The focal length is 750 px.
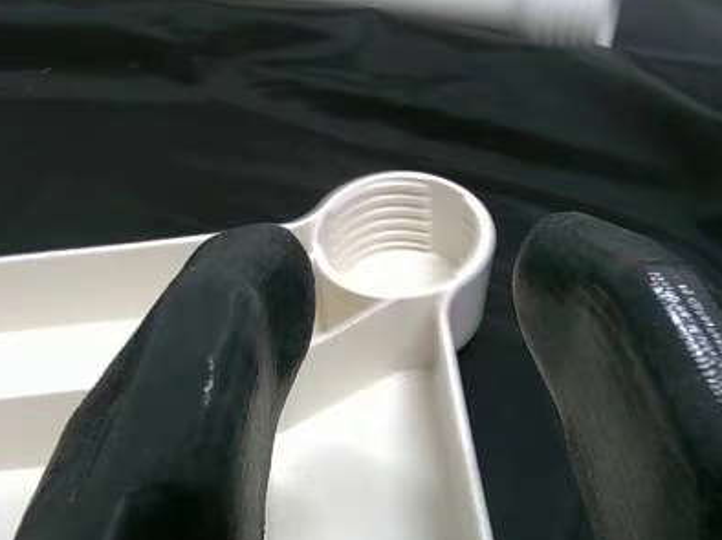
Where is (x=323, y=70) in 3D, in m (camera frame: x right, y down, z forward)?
(-0.016, -0.091, 0.332)

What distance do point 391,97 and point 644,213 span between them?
0.115 m

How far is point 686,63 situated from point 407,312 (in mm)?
207

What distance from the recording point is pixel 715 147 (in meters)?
0.283

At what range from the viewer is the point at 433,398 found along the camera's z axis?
0.700ft

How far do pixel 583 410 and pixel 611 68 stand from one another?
0.890 ft

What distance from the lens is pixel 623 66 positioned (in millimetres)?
319

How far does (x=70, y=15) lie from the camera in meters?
0.371

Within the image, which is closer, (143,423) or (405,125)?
(143,423)

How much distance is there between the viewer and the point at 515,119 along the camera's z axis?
30.3cm

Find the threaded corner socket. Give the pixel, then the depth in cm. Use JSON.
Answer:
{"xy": [400, 248], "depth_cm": 24.4}

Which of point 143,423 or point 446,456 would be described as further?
point 446,456

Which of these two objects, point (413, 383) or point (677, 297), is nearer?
point (677, 297)

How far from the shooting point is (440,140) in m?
0.304

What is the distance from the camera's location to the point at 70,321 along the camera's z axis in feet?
0.757

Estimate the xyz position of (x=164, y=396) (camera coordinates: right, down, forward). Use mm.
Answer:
(-17, 11, 64)

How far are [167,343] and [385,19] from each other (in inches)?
12.12

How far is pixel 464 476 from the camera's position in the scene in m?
0.189
